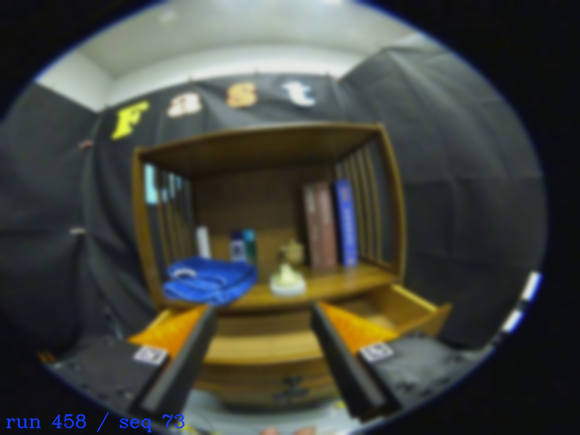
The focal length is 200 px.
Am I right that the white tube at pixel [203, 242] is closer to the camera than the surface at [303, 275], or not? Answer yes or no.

no

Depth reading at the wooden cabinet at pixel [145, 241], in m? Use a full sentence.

The camera is 0.315 m from the wooden cabinet at pixel [145, 241].

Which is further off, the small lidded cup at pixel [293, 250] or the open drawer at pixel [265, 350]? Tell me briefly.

The small lidded cup lies farther out.

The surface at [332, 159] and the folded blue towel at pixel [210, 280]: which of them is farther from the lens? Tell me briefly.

The surface at [332, 159], by depth.

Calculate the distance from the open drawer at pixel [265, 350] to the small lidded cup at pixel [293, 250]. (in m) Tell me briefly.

Straight line: 0.353 m.

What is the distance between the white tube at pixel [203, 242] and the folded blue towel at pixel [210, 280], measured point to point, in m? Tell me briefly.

Straight line: 0.241 m.

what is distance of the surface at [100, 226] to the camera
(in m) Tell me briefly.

0.817 m from the camera.

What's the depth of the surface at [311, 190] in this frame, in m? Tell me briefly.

It's roughly 0.544 m from the lens.

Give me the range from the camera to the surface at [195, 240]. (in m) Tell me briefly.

Its depth is about 0.594 m.

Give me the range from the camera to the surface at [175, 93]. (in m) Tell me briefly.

0.993 m.

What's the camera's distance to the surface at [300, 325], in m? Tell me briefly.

I'd say 0.407 m.

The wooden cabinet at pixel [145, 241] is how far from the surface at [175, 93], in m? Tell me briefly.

It comes to 1.408 m.

